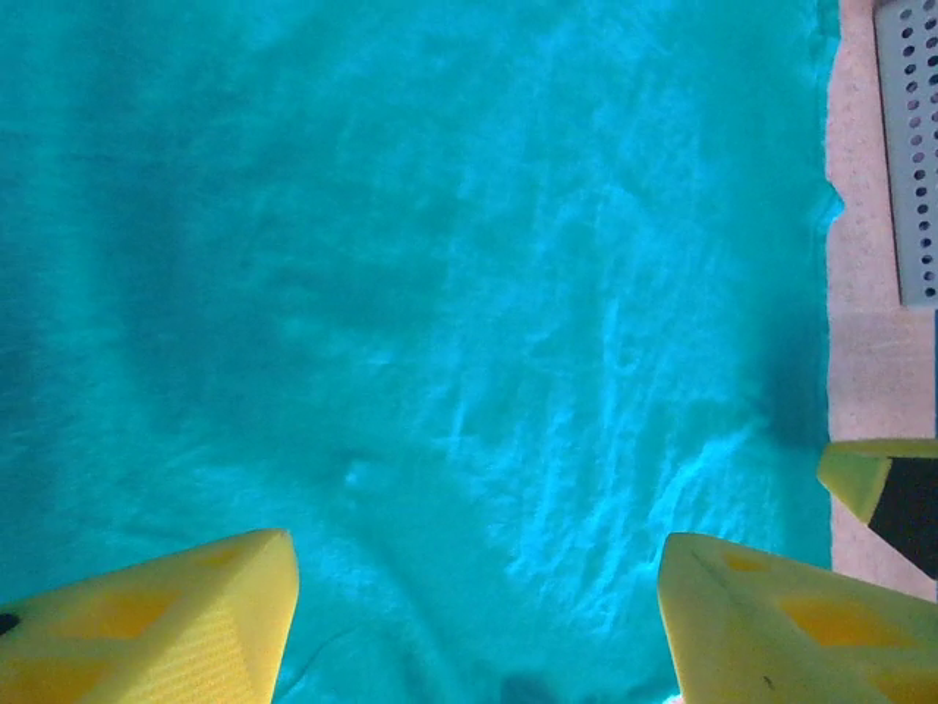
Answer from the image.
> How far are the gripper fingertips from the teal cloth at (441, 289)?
My estimate: 116 millimeters.
